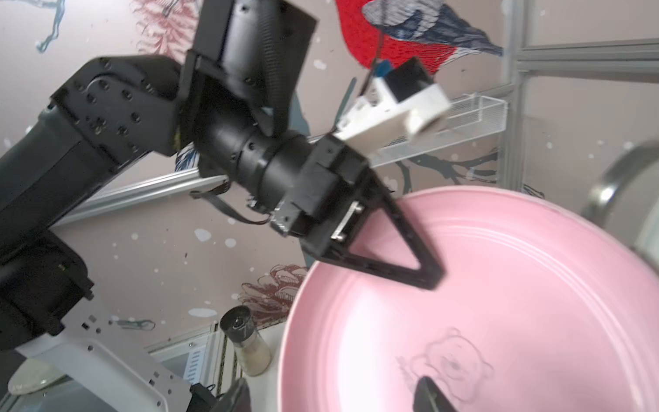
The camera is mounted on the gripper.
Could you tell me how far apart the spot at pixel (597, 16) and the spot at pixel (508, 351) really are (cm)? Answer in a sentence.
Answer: Measured point to point, the spot at pixel (597, 16) and the spot at pixel (508, 351) are 59.0 centimetres apart.
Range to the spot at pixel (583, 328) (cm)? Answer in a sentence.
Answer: The picture puts the spot at pixel (583, 328) at a depth of 14.2 centimetres.
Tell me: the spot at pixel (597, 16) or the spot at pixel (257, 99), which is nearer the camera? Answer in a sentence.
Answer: Between the spot at pixel (257, 99) and the spot at pixel (597, 16), the nearer to the camera turns out to be the spot at pixel (257, 99).
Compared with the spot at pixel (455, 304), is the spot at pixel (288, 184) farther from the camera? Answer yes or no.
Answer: Yes.
